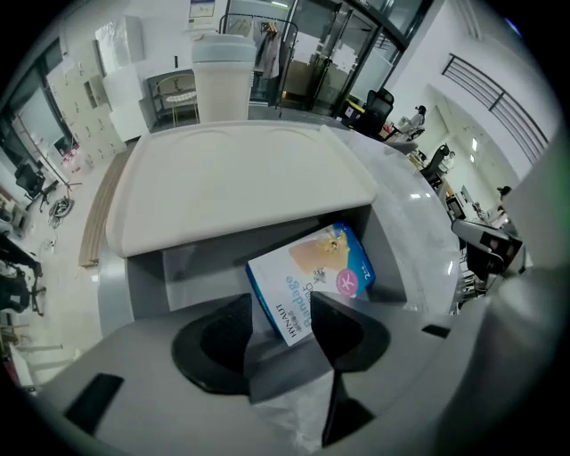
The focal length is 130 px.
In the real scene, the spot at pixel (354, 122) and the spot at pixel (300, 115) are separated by 1.28 m, point to point.
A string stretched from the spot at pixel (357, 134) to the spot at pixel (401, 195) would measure 0.36 m.
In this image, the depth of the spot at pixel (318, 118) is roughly 2.32 m.
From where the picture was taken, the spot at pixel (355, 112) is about 2.17 m away.
